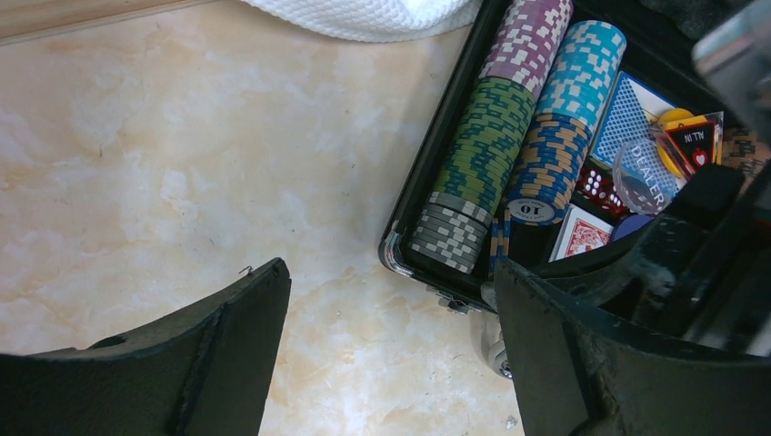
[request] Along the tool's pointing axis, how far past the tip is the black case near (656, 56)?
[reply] Looks like 16.4 cm.
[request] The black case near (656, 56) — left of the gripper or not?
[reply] no
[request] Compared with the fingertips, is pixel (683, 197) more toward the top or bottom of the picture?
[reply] Pixel (683, 197) is nearer the top of the picture than the fingertips.
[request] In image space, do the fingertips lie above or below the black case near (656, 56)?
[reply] The fingertips appear below the black case near (656, 56) in the image.
